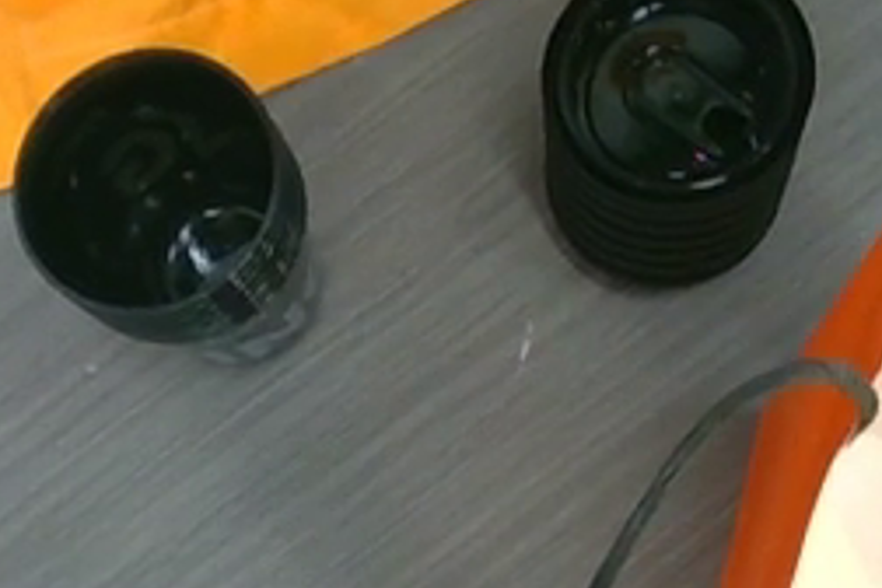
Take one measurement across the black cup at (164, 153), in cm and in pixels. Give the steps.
True size ≈ 9.4 cm
Edge pixels: (164, 50), (164, 341)
Size in the image = 341 - 50 = 291 px
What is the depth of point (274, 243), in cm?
43.5
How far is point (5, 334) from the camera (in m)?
0.57
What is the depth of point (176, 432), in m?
0.55
